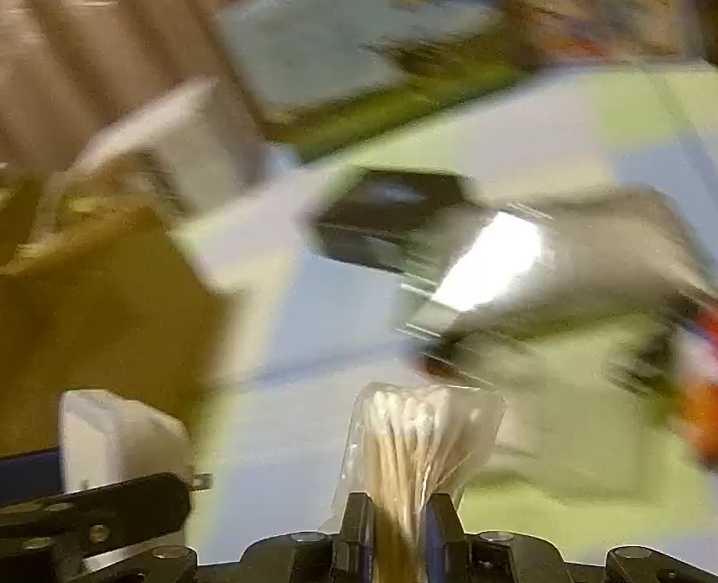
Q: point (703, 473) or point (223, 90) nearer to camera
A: Between point (223, 90) and point (703, 473), the nearer to the camera turns out to be point (703, 473).
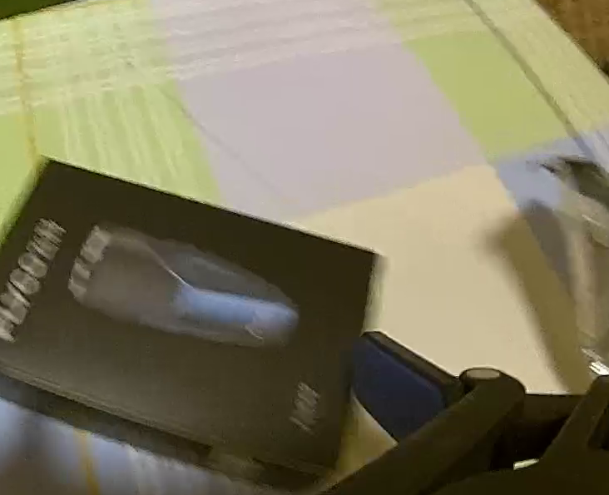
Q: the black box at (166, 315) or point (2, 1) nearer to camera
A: Between point (2, 1) and the black box at (166, 315), the nearer to the camera turns out to be the black box at (166, 315).
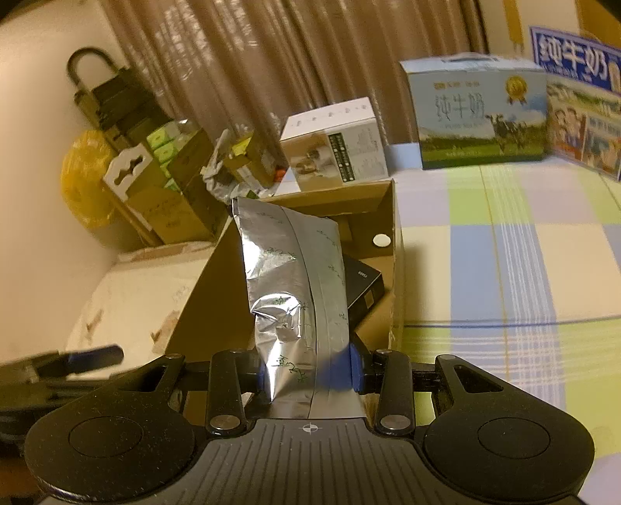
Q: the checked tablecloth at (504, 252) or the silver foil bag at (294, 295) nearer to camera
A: Between the silver foil bag at (294, 295) and the checked tablecloth at (504, 252), the nearer to the camera turns out to be the silver foil bag.
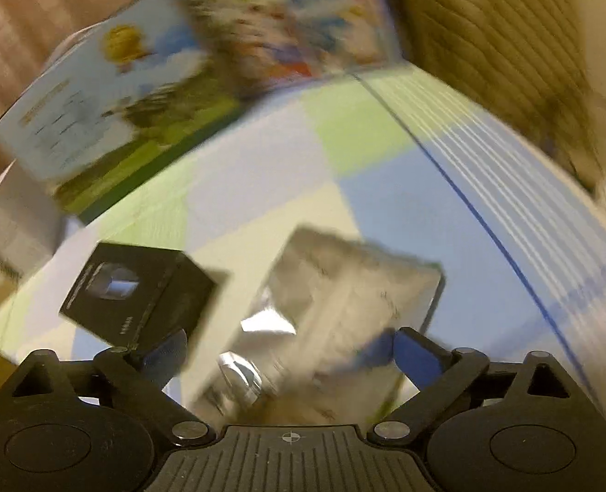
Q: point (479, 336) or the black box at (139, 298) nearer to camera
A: Between the black box at (139, 298) and point (479, 336), the nearer to the camera turns out to be point (479, 336).
